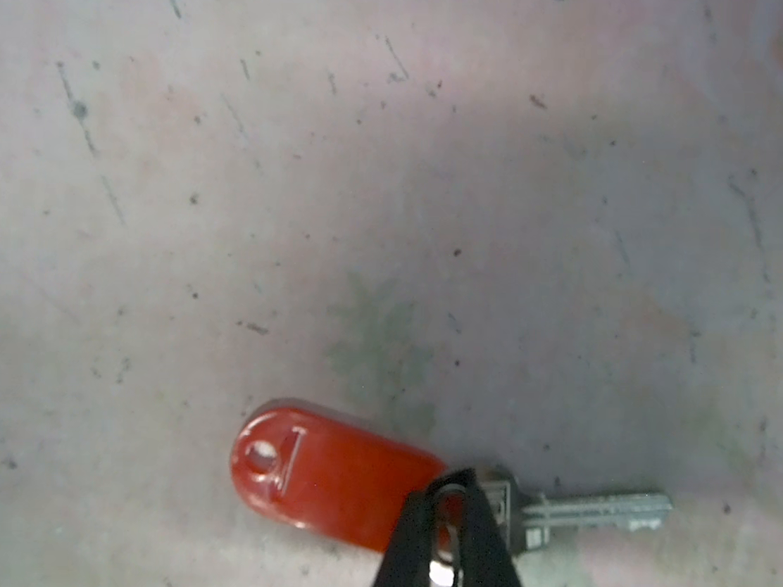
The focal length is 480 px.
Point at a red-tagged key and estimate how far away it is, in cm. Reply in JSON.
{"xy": [322, 476], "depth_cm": 9.7}
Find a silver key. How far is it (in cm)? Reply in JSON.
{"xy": [529, 516], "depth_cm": 10.2}
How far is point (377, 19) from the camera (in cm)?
9.1
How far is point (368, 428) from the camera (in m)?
0.10
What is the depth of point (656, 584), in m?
0.11
